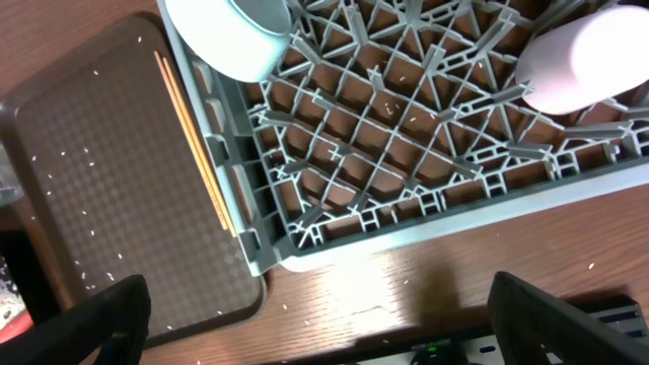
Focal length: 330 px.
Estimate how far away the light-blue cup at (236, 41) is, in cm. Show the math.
Actual size: about 9.2 cm
Edges: (185, 41), (290, 41)
Apparent size = 290 - 185 = 105 px
Distance from the camera = focal length * actual size / apparent size = 330 * 9.2 / 105 = 28.9 cm
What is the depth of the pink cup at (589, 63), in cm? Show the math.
Actual size: about 6.2 cm
Edges: (573, 22), (603, 99)
Apparent size = sqrt((603 - 573)^2 + (99 - 22)^2) = 83 px
Distance from the camera = focal length * actual size / apparent size = 330 * 6.2 / 83 = 24.7 cm
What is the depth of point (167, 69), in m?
0.407
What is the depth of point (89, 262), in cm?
47.5
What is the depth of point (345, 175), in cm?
37.5
